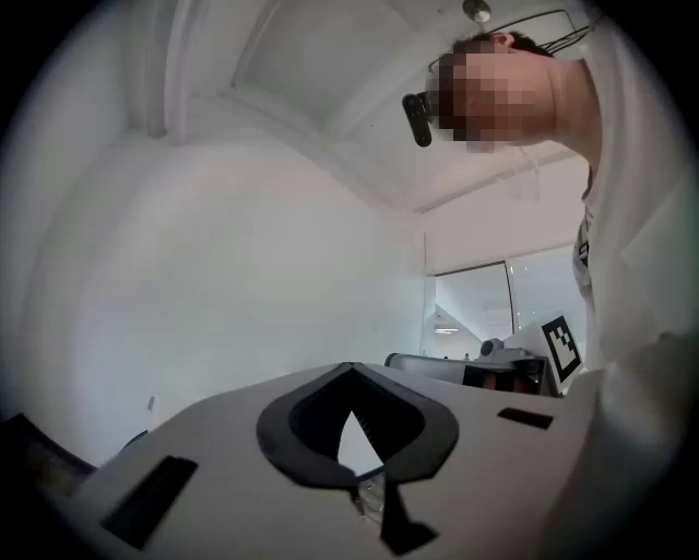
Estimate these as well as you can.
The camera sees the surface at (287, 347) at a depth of 0.85 m.
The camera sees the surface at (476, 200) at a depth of 1.74 m.
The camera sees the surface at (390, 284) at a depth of 1.48 m.
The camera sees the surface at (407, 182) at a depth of 2.04 m.
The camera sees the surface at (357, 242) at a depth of 1.32 m.
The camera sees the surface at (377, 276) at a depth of 1.38 m.
